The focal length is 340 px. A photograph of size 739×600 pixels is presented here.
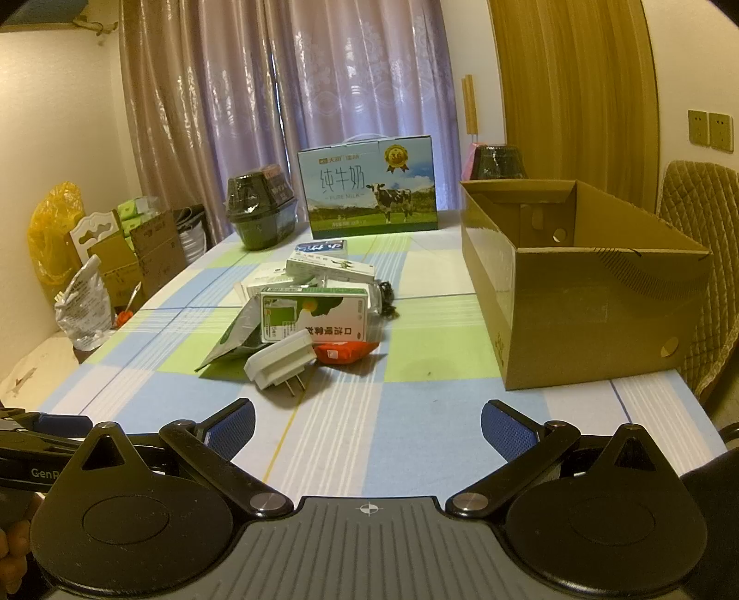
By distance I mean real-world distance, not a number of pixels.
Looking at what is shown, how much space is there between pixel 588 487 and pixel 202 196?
77.12 inches

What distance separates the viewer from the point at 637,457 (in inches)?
2.49

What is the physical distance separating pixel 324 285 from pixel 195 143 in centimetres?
160.2

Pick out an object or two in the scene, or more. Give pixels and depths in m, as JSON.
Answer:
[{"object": "open cardboard box", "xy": [587, 286], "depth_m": 0.226}]

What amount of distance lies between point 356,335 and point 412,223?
1.324ft

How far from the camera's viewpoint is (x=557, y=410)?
255 millimetres

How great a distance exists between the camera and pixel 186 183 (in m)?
1.660

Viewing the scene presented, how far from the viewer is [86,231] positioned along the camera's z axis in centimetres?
116.7

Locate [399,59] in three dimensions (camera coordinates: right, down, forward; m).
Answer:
(0.143, -1.178, 1.240)

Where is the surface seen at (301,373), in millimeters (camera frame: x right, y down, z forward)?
(-68, 55, 351)

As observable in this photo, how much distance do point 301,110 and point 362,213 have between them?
1110mm

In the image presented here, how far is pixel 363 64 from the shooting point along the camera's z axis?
1.279m

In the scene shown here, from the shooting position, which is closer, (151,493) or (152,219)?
(151,493)

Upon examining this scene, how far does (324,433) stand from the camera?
0.276 metres

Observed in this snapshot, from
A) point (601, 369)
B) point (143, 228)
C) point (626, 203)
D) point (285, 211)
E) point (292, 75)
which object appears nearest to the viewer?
point (601, 369)

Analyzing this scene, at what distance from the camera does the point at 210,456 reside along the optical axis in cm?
7.1

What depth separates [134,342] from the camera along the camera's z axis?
46.2cm

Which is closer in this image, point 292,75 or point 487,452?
point 487,452
